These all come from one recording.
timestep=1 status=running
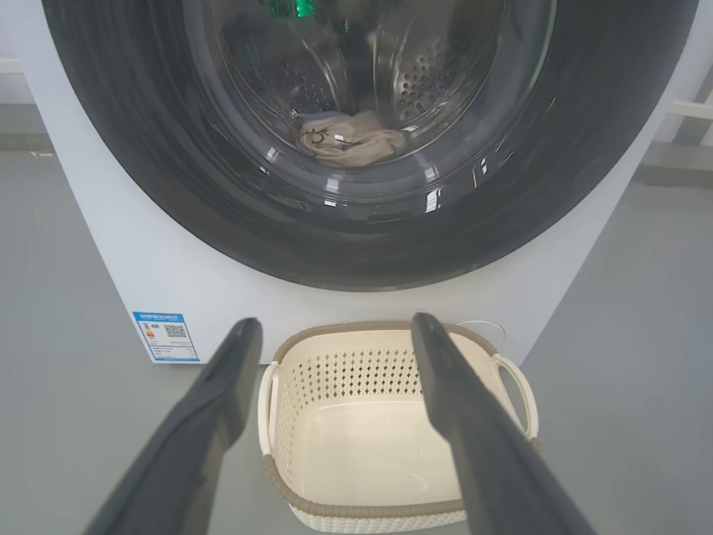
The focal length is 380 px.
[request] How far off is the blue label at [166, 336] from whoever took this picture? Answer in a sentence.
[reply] The blue label at [166, 336] is at a depth of 52.5 centimetres.
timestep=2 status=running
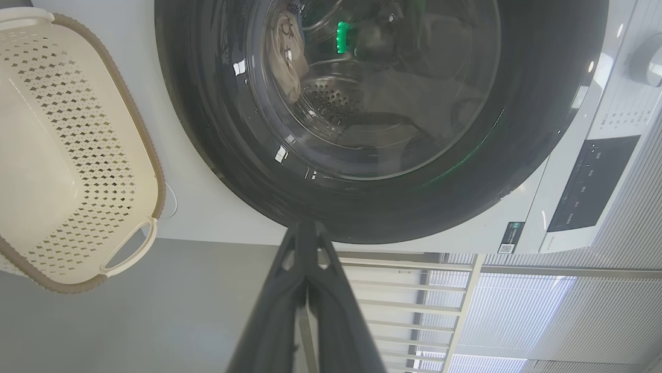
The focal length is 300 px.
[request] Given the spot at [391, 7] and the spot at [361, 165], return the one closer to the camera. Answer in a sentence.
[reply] Looking at the spot at [391, 7] and the spot at [361, 165], the camera sits closer to the spot at [391, 7].
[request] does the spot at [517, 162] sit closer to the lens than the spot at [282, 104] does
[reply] yes
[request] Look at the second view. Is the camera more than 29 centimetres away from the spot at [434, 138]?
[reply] yes
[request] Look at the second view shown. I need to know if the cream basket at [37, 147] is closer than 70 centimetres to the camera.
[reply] yes
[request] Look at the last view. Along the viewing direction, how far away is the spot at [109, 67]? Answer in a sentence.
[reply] The estimated depth of the spot at [109, 67] from the camera is 34.9 centimetres.
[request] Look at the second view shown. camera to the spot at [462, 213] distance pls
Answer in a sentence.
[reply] The spot at [462, 213] is at a depth of 38.4 centimetres.
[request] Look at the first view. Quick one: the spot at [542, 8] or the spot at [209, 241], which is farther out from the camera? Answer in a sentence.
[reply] Measured from the camera, the farther of the spot at [209, 241] and the spot at [542, 8] is the spot at [209, 241].
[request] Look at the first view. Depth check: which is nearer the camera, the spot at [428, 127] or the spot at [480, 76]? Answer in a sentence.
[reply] Between the spot at [428, 127] and the spot at [480, 76], the lens is nearest to the spot at [480, 76].
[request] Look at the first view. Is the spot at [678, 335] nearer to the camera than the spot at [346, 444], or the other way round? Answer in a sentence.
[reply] The nearer to the camera, of the spot at [346, 444] and the spot at [678, 335], is the spot at [346, 444].
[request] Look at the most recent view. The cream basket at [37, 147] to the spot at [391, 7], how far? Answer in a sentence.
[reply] The distance of the cream basket at [37, 147] from the spot at [391, 7] is about 51.9 centimetres.
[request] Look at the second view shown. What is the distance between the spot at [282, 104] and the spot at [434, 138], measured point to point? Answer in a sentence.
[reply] A straight line from the spot at [282, 104] to the spot at [434, 138] would be 21.4 centimetres long.
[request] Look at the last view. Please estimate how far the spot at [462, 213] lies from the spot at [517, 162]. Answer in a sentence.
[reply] Between the spot at [462, 213] and the spot at [517, 162], the distance is 8.6 centimetres.
